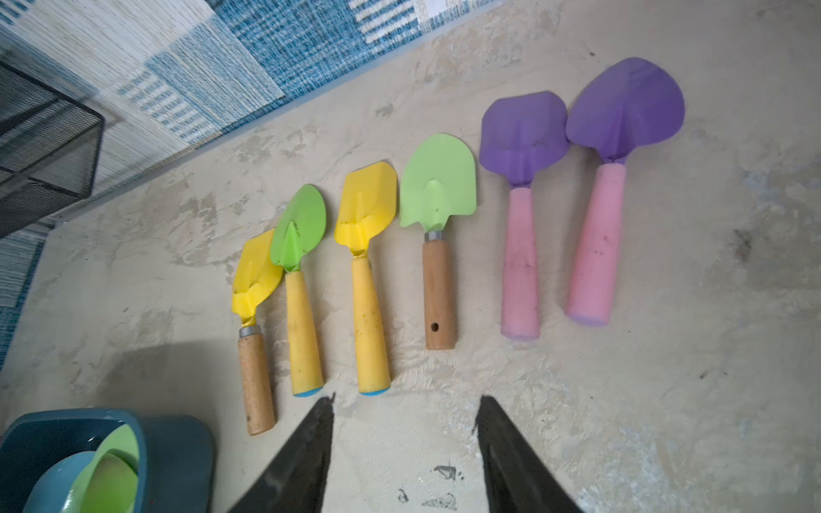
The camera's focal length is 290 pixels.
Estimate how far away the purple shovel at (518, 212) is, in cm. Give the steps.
Real size ≈ 19.6 cm
Edges: (508, 337), (529, 94)
Apparent size = √((529 − 508)² + (337 − 94)²) = 244 px
Distance from the camera = focal length × real size ÷ apparent size = 290 × 19.6 ÷ 244 = 23.3 cm
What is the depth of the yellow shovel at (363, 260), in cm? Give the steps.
Real size ≈ 19.5 cm
Edges: (359, 391), (367, 166)
Apparent size = √((367 − 359)² + (391 − 166)²) = 225 px
Distance from the camera = focal length × real size ÷ apparent size = 290 × 19.5 ÷ 225 = 25.1 cm
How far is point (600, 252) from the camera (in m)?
0.184
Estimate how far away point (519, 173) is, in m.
0.220
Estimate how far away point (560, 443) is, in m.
0.186
